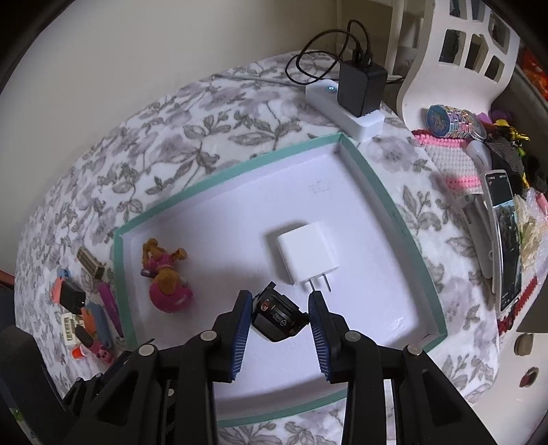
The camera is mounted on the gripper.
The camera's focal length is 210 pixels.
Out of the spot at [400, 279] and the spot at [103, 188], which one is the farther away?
The spot at [103, 188].
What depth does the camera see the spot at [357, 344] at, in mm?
71 millimetres.
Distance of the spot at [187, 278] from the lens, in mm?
203 millimetres.
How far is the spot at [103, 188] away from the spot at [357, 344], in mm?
424 millimetres.
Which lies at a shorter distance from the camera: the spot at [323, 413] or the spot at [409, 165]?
The spot at [323, 413].
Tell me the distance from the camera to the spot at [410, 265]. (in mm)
170 millimetres.
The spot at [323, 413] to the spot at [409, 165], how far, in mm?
294 millimetres.
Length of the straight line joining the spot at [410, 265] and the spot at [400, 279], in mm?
17 millimetres.
